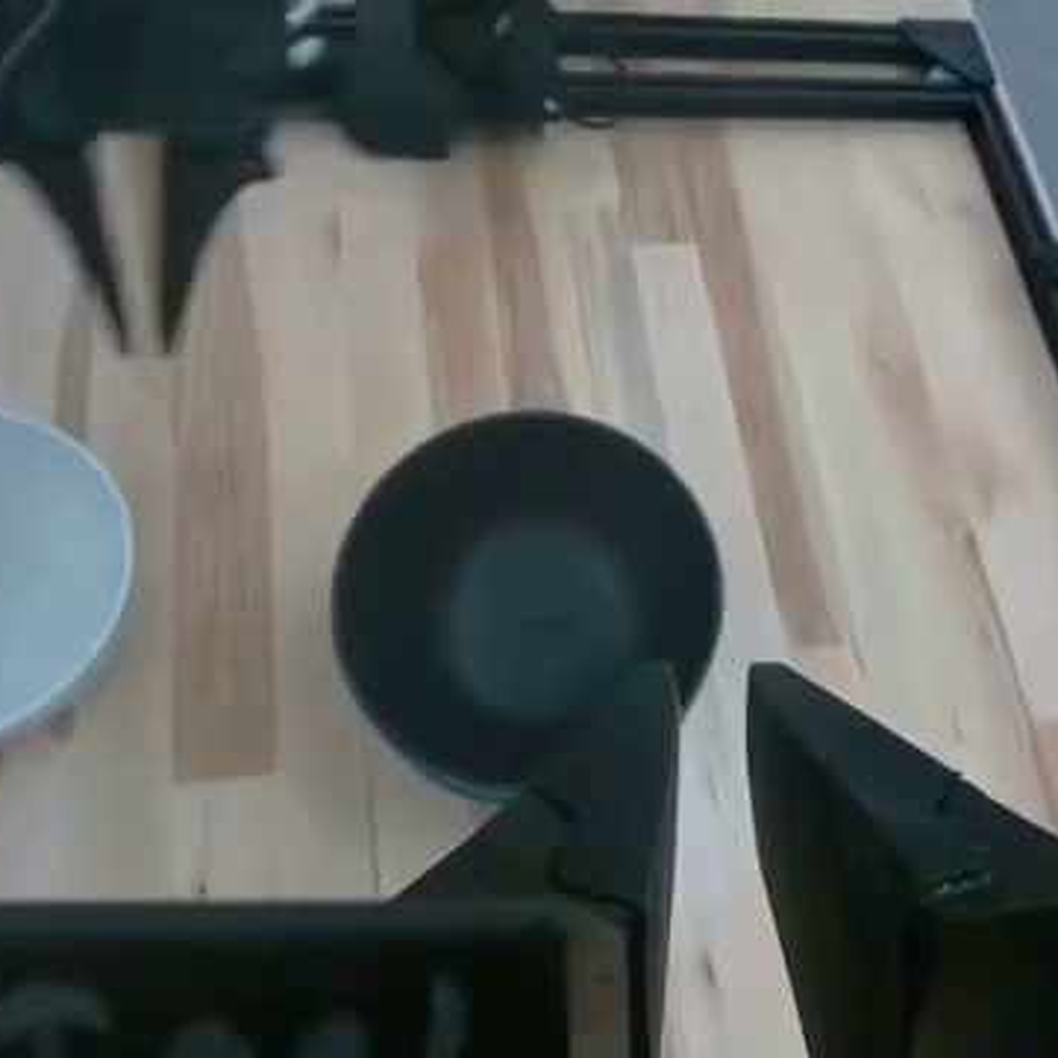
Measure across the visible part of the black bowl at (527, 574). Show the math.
Real size ≈ 15.0 cm
Edges: (351, 681), (691, 500)
Apparent size = √((691 - 351)² + (681 - 500)²) = 385 px
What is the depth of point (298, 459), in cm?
50.6
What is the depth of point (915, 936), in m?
0.062
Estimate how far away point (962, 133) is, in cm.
69.0
